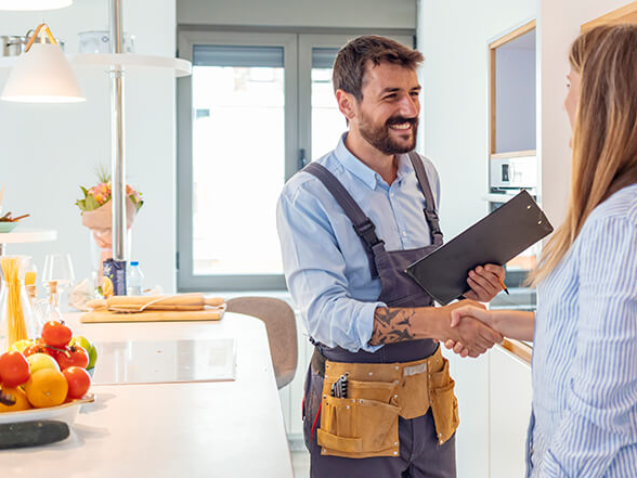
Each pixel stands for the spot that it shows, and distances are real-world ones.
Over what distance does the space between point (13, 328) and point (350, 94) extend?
2.98 ft

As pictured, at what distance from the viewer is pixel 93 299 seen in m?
2.96

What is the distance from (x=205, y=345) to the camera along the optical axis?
89.2 inches

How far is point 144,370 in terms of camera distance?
1.96 metres

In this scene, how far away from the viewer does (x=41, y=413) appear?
4.54 ft

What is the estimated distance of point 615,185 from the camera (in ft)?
3.95

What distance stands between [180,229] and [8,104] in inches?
42.9

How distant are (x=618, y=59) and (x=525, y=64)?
2598mm

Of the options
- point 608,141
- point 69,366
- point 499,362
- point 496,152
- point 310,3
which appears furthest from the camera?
point 310,3

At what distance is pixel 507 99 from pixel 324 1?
152cm

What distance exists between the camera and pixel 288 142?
4.95 meters

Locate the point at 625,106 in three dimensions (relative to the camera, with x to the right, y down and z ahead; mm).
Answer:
(427, -184, 1199)

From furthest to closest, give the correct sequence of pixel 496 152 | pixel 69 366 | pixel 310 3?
pixel 310 3
pixel 496 152
pixel 69 366

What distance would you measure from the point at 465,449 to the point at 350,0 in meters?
2.62

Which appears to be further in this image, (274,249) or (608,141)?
(274,249)

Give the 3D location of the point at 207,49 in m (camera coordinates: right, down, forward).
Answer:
(-0.61, -1.05, 4.94)

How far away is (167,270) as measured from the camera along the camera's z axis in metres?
4.80

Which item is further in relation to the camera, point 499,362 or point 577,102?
point 499,362

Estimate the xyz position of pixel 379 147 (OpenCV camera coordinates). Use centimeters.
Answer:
(14, -21, 205)

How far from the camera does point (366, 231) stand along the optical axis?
196 cm

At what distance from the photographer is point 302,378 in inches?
178

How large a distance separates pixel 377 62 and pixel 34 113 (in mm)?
3132

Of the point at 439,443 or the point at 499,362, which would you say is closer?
the point at 439,443
